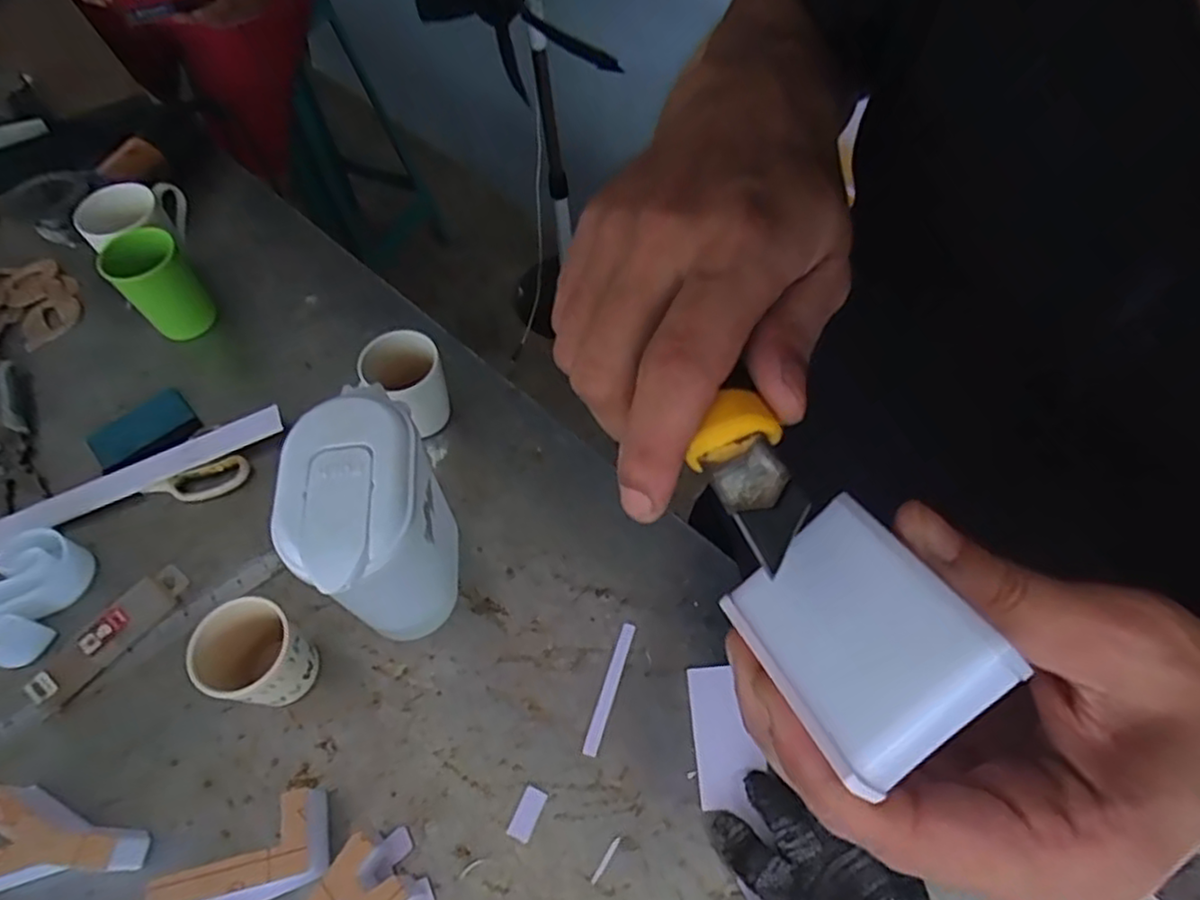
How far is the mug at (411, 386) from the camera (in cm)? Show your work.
Opposite edges: (365, 345), (448, 422)
True size ≈ 11.0 cm
Apparent size = √((448 - 365)² + (422 - 345)²) = 113 px
Focal length ≈ 690 px
Depth = focal length × true size / apparent size = 690 × 11.0 / 113 = 67.2 cm
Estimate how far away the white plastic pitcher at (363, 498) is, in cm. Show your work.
Opposite edges: (379, 387), (381, 635)
True size ≈ 19.6 cm
Apparent size = √((381 - 379)² + (635 - 387)²) = 248 px
Depth = focal length × true size / apparent size = 690 × 19.6 / 248 = 54.5 cm
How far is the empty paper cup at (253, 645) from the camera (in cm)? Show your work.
Opposite edges: (185, 651), (318, 652)
True size ≈ 10.5 cm
Apparent size = √((318 - 185)² + (652 - 651)²) = 133 px
Depth = focal length × true size / apparent size = 690 × 10.5 / 133 = 54.5 cm
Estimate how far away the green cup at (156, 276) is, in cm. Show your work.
Opposite edges: (118, 236), (210, 329)
True size ≈ 13.9 cm
Apparent size = √((210 - 118)² + (329 - 236)²) = 131 px
Depth = focal length × true size / apparent size = 690 × 13.9 / 131 = 73.2 cm
